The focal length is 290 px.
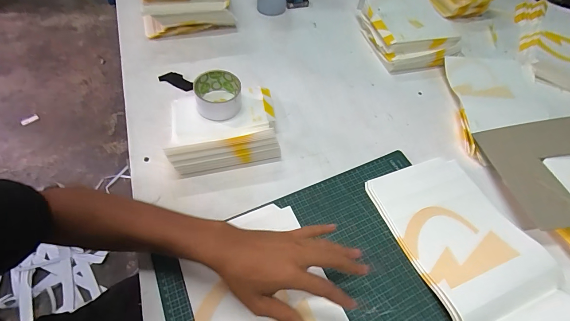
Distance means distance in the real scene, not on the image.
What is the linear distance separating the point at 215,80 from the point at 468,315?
534 millimetres

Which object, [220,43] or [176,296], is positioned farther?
[220,43]

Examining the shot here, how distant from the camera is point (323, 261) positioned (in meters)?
0.326

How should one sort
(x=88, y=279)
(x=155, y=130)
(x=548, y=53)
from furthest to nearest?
(x=88, y=279) > (x=548, y=53) > (x=155, y=130)

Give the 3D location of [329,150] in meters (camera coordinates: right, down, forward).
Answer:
(0.081, -0.018, 0.527)

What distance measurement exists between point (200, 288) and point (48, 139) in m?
1.590

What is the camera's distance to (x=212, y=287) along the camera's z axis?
15.23 inches

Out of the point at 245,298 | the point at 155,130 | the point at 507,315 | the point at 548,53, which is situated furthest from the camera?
the point at 548,53

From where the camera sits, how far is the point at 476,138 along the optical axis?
55.3 cm

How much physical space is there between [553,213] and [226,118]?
1.794 ft

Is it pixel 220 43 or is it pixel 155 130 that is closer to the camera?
pixel 155 130

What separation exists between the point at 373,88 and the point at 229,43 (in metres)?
0.377

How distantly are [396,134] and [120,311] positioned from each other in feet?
1.827

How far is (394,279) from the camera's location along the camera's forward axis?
0.406 m

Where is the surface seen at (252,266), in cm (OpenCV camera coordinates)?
(-3.5, 11.3, 30.7)

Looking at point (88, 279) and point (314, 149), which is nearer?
point (314, 149)

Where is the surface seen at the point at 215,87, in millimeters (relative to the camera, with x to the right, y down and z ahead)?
(-134, -141, 560)

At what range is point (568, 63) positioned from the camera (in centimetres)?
70.6

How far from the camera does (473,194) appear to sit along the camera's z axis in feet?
1.613

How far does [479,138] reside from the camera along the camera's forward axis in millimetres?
551

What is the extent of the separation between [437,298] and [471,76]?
507mm

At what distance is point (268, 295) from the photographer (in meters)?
0.308

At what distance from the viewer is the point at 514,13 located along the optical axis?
87.2 cm
